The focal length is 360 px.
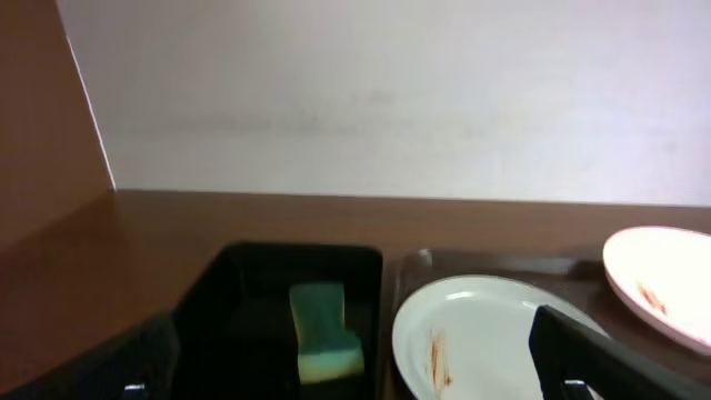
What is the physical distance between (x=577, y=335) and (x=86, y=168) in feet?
2.55

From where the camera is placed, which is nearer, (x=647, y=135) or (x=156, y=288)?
(x=156, y=288)

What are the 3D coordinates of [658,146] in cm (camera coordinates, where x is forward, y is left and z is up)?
(55.8, -47.1, 8.6)

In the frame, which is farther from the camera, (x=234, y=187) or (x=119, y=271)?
(x=234, y=187)

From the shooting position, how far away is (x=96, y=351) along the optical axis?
70 millimetres

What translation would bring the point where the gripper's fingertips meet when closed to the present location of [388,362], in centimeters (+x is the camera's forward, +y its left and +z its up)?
(21.4, -2.8, -10.5)

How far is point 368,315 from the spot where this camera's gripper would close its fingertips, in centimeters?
28.7

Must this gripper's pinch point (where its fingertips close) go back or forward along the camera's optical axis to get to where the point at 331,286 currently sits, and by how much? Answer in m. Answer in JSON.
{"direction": "forward", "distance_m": 0.269}

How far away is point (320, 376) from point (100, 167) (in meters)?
0.62

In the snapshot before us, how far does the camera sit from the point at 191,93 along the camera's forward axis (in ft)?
2.00

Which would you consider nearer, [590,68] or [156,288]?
[156,288]

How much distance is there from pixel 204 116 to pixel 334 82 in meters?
0.24

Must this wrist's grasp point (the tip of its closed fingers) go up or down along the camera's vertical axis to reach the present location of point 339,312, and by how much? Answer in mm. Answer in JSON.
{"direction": "down", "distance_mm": 69}

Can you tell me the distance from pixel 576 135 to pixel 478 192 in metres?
0.17

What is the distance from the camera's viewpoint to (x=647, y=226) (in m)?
0.53

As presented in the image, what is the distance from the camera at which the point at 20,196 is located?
530 millimetres

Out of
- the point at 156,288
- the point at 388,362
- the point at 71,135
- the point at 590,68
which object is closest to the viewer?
the point at 388,362

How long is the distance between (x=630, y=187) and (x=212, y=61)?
715mm

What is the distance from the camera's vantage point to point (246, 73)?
0.58 metres

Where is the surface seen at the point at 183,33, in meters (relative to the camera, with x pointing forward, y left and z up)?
(0.570, 0.276, 0.266)

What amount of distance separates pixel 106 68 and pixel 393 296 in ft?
2.01

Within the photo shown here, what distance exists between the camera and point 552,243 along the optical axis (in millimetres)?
490

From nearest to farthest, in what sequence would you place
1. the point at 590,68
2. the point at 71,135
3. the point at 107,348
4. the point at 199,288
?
the point at 107,348 < the point at 199,288 < the point at 590,68 < the point at 71,135

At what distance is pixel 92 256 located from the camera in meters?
0.48

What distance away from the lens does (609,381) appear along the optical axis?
2.74 inches

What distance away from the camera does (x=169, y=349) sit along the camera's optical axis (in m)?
0.09

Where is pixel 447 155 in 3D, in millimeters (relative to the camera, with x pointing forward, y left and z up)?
(602, -151, 76)
